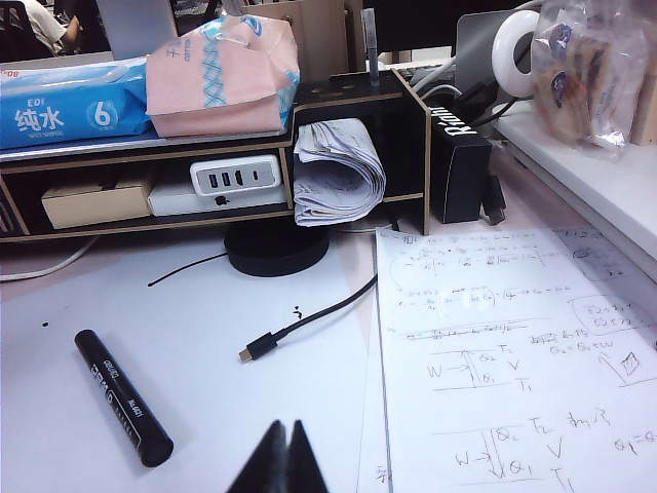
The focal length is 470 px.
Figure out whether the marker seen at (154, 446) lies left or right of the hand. The marker seen at (154, 446)? left.
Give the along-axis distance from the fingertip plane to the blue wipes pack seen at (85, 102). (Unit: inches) About 12.8 inches, forward only.
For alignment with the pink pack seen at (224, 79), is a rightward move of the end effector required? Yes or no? no
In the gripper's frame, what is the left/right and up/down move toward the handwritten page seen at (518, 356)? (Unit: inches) It's 4.9 inches right and 5.5 inches down in the gripper's frame.
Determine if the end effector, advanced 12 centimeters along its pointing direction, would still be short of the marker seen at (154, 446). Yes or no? no
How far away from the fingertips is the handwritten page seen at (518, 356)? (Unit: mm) roughly 248 millimeters
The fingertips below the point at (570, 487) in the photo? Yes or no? No.
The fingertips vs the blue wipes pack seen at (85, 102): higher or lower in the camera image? In the camera image, the fingertips appear lower than the blue wipes pack seen at (85, 102).
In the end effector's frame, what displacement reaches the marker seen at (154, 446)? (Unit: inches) The fingertips will meet the marker seen at (154, 446) after a gripper-frame move of 3.6 inches left, 5.7 inches down and 3.8 inches forward.
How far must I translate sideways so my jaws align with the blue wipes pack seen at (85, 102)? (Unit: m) It's 0.203 meters left.
